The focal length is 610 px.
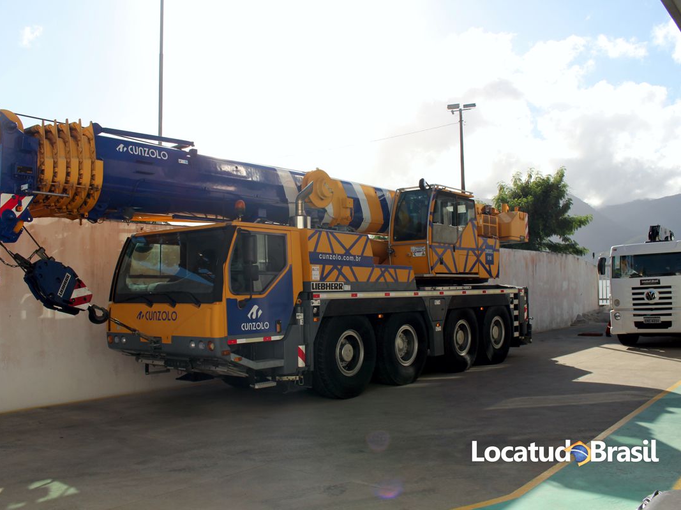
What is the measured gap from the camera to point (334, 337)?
28.3ft

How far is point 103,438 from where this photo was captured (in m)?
6.86

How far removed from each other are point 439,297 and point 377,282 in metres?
1.87

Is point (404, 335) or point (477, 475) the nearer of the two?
point (477, 475)

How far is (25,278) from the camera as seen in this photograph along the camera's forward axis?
7346 mm

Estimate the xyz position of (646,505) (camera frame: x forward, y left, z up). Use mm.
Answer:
(2440, -1204, -987)

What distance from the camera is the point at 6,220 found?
21.3 ft

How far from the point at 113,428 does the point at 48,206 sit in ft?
9.05

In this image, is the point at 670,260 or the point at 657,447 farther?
the point at 670,260

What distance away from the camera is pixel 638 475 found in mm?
5174

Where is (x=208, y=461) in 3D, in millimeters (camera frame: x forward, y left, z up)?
(5875, 1271, -1992)

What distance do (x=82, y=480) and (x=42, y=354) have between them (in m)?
4.02

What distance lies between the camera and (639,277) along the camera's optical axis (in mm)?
15594

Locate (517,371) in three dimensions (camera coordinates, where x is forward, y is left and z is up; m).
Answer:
(11.57, -3.31, -2.18)

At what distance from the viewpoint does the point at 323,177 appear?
30.6 feet

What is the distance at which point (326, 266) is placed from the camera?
28.3 ft

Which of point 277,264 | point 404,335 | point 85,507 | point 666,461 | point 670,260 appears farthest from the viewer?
point 670,260

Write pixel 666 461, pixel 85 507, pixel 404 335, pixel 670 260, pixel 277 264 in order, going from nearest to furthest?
1. pixel 85 507
2. pixel 666 461
3. pixel 277 264
4. pixel 404 335
5. pixel 670 260

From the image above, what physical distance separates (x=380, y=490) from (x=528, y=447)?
1.94 meters

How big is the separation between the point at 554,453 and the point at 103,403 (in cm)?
638

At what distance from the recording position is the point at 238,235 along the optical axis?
297 inches

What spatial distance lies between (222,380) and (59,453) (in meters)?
4.67

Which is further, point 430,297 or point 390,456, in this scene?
point 430,297
